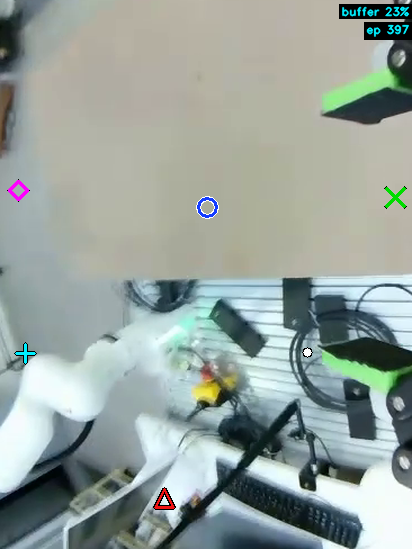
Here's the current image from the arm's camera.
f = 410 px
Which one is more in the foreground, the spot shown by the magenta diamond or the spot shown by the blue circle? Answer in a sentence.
For the spot shown by the magenta diamond versus the spot shown by the blue circle, closer to the camera is the spot shown by the blue circle.
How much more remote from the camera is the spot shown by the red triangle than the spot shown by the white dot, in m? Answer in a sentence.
The front-to-back separation from the spot shown by the white dot back to the spot shown by the red triangle is 0.51 meters.
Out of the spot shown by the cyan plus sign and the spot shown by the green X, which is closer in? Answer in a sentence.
Of the spot shown by the cyan plus sign and the spot shown by the green X, the camera is closer to the spot shown by the green X.
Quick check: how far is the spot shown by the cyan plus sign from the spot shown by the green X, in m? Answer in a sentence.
Measured in 3D, the distance from the spot shown by the cyan plus sign to the spot shown by the green X is 4.23 meters.
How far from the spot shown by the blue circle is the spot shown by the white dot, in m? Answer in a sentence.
The vector from the spot shown by the white dot to the spot shown by the blue circle has a length of 0.38 meters.
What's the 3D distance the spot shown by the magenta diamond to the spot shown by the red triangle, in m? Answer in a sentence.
Measured in 3D, the distance from the spot shown by the magenta diamond to the spot shown by the red triangle is 2.64 meters.
